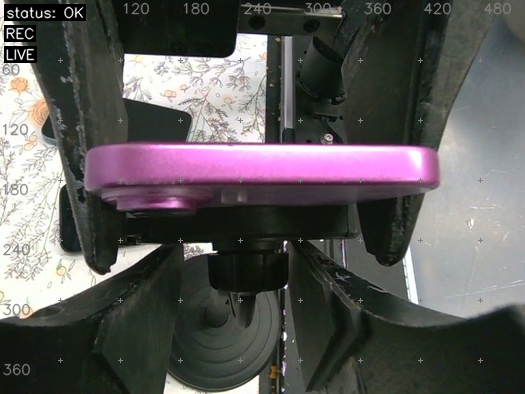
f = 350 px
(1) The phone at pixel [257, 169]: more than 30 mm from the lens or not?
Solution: Yes.
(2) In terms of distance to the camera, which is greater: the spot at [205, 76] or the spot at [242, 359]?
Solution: spot at [205, 76]
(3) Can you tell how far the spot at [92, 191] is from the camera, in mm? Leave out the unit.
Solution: 60
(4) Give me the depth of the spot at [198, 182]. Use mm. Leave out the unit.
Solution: 59
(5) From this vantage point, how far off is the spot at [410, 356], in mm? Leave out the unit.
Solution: 48
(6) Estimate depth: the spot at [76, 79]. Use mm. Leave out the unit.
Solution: 69
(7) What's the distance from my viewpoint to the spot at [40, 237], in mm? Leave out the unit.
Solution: 305
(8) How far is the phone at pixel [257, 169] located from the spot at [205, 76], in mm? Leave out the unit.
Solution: 398
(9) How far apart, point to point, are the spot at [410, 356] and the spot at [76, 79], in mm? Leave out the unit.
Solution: 77
